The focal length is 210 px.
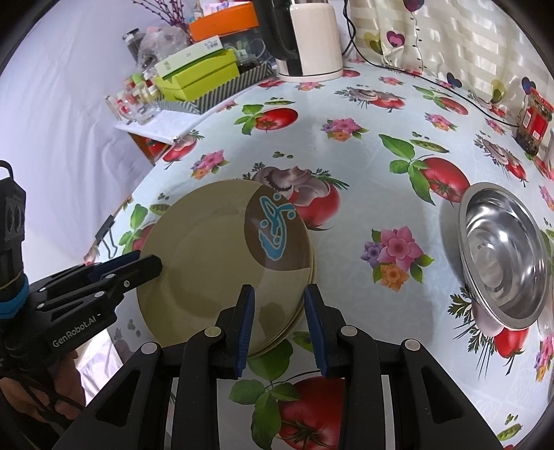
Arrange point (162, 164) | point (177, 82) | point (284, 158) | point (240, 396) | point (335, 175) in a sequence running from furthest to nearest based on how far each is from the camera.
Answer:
point (177, 82), point (162, 164), point (284, 158), point (335, 175), point (240, 396)

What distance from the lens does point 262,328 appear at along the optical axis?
0.12 m

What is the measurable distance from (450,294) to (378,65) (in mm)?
549

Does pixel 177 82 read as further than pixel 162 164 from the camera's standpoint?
Yes

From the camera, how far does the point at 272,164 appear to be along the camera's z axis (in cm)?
23.2

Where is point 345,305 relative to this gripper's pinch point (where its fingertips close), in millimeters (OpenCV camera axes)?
(49, 14, 14)

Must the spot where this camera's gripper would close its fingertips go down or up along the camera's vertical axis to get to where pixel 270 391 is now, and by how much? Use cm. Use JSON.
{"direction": "down", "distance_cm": 7.5}

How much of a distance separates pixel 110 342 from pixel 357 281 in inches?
10.48

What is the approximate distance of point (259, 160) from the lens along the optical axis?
9.51 inches

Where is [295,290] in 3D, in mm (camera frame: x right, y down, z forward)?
(12, 34, 126)

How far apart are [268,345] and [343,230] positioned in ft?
0.36

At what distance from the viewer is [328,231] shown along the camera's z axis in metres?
0.18

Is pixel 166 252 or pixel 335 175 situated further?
pixel 335 175

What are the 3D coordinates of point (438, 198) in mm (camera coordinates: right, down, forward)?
(159, -36, 163)

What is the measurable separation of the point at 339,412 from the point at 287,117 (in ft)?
1.13

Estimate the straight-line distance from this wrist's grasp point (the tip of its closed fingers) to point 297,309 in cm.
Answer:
1.6

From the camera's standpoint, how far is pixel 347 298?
14.5cm

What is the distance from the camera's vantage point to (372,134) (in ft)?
0.74

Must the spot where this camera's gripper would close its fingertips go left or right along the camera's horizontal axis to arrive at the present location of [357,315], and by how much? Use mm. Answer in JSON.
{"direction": "right", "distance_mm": 57}

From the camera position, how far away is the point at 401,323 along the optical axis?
0.12 meters

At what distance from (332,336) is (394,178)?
0.581 ft

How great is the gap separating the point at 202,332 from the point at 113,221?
0.31m

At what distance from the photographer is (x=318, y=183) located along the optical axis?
0.666 ft

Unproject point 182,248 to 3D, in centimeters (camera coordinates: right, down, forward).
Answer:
(-8.1, 1.1, 17.1)

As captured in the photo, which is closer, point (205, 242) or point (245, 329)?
point (245, 329)

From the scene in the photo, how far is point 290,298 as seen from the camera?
4.98 inches

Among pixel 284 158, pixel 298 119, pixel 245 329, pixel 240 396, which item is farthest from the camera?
pixel 298 119
